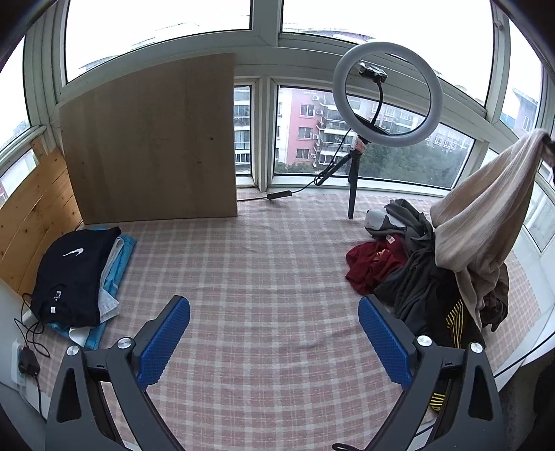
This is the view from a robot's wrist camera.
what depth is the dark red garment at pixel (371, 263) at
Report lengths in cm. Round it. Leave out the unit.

40

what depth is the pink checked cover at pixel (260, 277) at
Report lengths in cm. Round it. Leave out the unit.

42

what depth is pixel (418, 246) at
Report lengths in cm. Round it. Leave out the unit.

35

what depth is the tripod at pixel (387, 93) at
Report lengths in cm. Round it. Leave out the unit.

39

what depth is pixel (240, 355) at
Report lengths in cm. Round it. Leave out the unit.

31

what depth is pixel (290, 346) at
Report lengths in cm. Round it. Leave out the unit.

32

